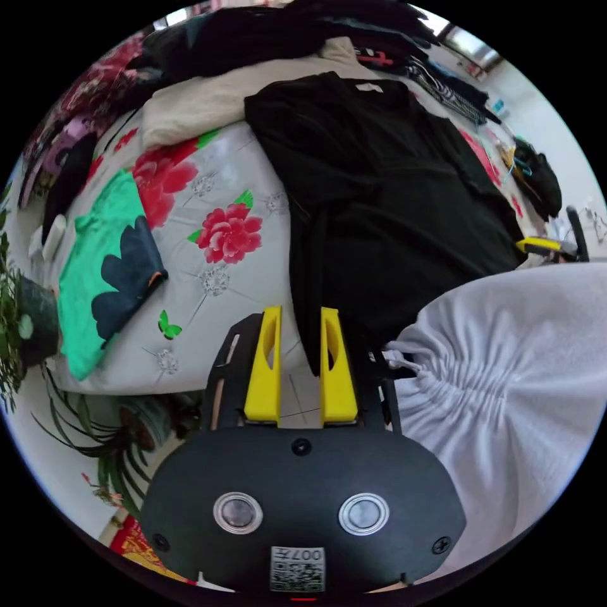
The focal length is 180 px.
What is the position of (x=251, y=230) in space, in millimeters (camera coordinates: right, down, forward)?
(-63, -93, 195)

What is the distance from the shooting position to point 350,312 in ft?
0.654

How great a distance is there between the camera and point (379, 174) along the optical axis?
19.2 cm

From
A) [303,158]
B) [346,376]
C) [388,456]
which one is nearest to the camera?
[388,456]

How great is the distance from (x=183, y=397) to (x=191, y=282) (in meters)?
1.111

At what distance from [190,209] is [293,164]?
148 mm

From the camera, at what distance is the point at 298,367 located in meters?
0.203

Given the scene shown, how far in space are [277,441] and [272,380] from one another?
29 millimetres

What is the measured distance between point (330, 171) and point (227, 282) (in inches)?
7.11

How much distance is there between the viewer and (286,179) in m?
0.180

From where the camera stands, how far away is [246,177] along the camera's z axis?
19.3 cm

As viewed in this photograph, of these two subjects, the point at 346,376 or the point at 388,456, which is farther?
the point at 346,376

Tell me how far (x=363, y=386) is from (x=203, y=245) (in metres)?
0.222

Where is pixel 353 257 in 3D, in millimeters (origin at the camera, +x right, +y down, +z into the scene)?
(56, -59, 198)

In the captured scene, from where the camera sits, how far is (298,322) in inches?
7.43

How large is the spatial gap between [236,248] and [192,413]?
1207mm

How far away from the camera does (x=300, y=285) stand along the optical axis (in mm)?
184

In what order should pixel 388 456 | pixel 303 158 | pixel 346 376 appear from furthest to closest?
1. pixel 303 158
2. pixel 346 376
3. pixel 388 456

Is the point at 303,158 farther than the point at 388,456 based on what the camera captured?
Yes

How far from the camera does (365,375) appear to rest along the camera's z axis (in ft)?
0.250

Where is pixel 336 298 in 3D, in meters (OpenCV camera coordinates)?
(0.035, -0.011, 0.197)

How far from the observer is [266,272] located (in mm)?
193
